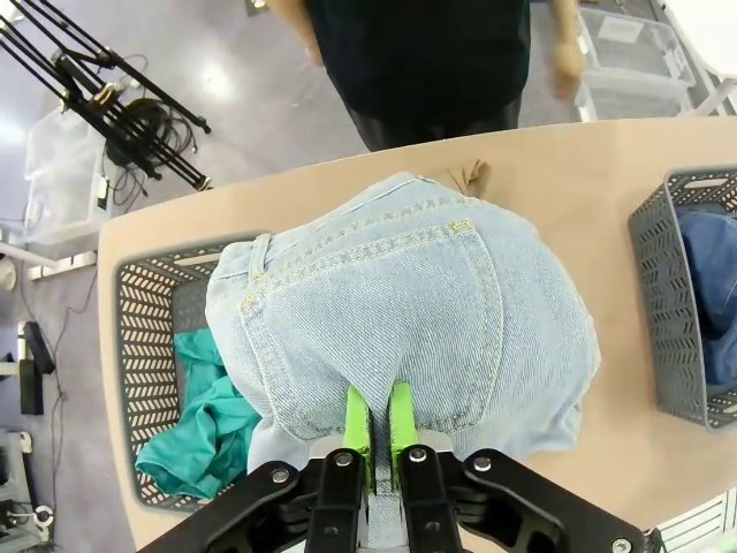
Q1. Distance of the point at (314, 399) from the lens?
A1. roughly 0.14 m

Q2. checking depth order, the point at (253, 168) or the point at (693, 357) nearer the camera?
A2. the point at (693, 357)

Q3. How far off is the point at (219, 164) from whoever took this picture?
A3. roughly 1.58 m

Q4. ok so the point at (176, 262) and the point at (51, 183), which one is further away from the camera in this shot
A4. the point at (51, 183)

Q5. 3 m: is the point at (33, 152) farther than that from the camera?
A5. no

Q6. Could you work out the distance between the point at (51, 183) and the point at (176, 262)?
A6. roughly 1.89 m

